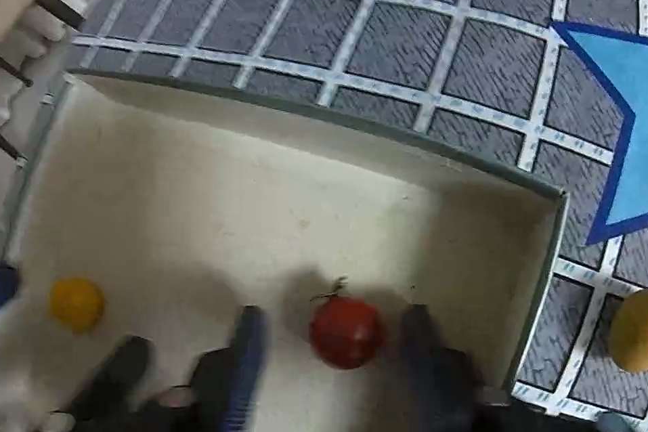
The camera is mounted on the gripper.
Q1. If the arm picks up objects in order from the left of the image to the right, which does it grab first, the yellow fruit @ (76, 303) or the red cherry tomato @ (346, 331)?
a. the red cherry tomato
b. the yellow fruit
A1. b

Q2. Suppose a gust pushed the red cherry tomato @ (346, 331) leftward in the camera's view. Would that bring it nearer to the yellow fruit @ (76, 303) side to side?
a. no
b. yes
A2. b

